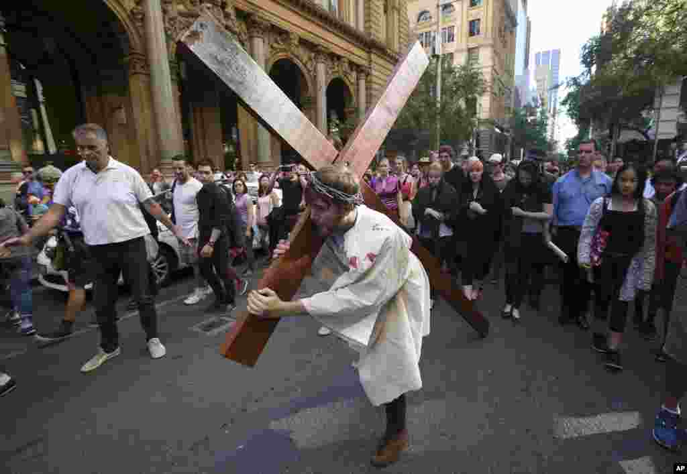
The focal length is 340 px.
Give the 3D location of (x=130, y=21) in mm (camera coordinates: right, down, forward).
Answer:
(-6658, -6752, 10750)

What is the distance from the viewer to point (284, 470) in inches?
79.9

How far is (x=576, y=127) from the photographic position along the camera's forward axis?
109ft

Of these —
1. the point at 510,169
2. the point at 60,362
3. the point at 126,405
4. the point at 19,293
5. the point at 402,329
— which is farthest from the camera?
the point at 510,169

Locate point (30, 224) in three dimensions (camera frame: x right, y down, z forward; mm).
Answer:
(-5570, -227, 6121)

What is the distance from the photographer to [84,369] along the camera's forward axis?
314cm

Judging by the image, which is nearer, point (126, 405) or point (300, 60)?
point (126, 405)

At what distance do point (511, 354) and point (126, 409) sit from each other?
10.9 feet

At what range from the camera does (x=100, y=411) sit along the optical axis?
8.55ft

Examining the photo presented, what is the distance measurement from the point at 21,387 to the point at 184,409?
1.60 meters

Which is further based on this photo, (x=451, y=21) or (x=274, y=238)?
(x=451, y=21)

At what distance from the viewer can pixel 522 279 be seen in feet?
13.4

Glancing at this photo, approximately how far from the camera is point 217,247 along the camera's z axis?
441cm

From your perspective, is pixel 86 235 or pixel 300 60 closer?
pixel 86 235

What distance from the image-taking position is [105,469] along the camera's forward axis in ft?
6.82

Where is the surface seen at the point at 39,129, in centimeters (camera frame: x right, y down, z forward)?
(-1053, -371, 1190)

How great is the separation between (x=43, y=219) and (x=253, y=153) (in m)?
13.8

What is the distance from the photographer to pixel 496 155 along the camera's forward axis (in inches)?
232

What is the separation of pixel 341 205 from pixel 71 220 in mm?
3965

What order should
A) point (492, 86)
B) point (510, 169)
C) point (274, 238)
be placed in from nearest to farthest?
point (274, 238) < point (510, 169) < point (492, 86)

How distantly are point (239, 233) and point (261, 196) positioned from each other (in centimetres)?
233

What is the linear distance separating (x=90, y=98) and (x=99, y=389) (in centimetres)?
1325

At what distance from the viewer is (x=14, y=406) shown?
270 cm
